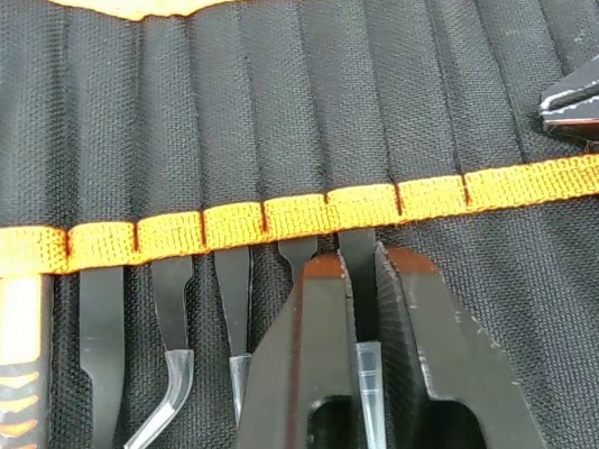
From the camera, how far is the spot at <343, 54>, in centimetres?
11.6 cm
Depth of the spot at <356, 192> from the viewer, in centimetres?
10.5 cm
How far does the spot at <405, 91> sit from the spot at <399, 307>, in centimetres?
6.5 cm
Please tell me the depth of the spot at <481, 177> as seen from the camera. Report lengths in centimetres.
10.6 cm
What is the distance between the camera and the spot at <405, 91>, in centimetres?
11.3 cm
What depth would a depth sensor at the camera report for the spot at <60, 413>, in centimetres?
9.7 cm
